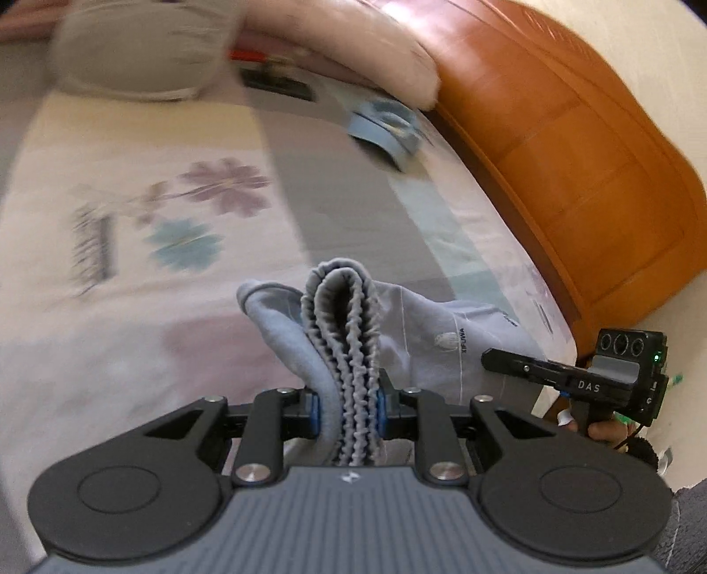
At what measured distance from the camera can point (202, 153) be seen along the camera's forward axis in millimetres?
359

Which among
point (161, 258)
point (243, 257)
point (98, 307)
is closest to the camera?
point (98, 307)

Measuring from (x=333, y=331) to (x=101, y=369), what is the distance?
19.4 cm

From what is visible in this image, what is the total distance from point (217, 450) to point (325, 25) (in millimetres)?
823

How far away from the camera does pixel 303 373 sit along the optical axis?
12.4cm

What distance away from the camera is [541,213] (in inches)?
32.36

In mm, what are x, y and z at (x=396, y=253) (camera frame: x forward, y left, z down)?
(470, -67, -63)

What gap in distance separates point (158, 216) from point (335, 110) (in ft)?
1.627

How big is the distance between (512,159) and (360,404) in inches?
39.90

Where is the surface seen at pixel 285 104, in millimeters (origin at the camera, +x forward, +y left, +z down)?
(529, 119, -360)

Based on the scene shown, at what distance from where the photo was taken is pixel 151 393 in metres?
0.208

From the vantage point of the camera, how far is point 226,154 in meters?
0.382

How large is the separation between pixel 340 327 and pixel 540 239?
2.949ft

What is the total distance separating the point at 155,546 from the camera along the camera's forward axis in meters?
0.034

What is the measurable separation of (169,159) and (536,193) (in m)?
0.928

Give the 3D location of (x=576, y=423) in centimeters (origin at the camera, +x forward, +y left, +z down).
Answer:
(24.9, -22.3, 12.4)

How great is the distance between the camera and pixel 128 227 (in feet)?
0.849

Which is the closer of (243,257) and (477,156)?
(243,257)

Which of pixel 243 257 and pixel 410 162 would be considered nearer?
pixel 243 257

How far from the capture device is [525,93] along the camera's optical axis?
0.805m

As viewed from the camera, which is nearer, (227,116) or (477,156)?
(227,116)

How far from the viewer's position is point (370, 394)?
116mm

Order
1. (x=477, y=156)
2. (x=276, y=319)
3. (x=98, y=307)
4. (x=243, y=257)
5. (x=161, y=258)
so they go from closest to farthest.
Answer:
(x=276, y=319), (x=98, y=307), (x=161, y=258), (x=243, y=257), (x=477, y=156)
